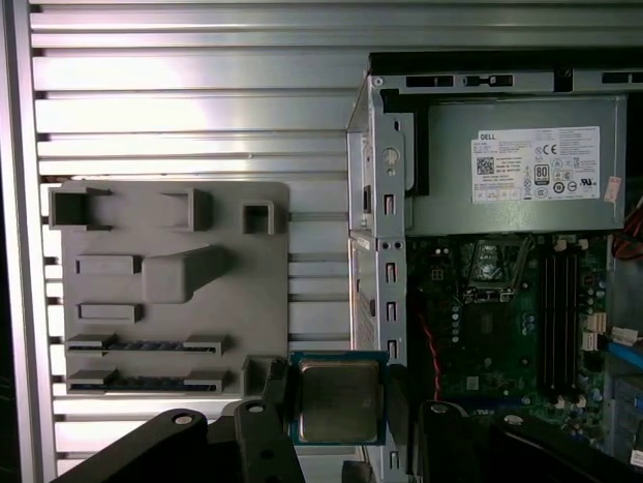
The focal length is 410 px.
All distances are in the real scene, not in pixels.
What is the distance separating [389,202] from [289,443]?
0.157 m

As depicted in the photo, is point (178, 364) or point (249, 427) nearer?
point (249, 427)

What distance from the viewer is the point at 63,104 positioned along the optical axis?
39.3 centimetres

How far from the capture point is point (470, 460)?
84 mm

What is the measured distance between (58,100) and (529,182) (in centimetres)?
41.8

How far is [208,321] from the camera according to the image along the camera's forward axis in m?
0.397

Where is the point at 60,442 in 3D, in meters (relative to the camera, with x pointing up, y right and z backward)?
(-0.204, -0.265, -0.410)

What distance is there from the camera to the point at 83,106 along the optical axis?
393 mm

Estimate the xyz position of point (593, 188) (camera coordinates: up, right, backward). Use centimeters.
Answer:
(3.2, 16.4, -24.2)

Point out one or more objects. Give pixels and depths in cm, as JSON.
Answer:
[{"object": "empty cpu socket", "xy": [489, 264], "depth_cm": 38.2}, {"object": "silver power supply", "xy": [517, 164], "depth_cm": 24.1}, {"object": "grey holder tray", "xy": [170, 282], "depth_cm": 25.6}]

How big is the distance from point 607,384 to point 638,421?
40 mm

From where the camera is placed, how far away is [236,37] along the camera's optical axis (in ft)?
1.281

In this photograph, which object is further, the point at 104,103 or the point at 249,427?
the point at 104,103

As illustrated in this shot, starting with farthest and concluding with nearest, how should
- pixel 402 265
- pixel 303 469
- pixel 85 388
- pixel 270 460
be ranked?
1. pixel 303 469
2. pixel 85 388
3. pixel 402 265
4. pixel 270 460

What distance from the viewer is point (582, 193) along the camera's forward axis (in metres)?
0.243

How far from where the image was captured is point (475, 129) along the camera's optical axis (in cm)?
23.9

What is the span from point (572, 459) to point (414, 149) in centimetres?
17.2

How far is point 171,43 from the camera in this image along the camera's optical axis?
390 mm
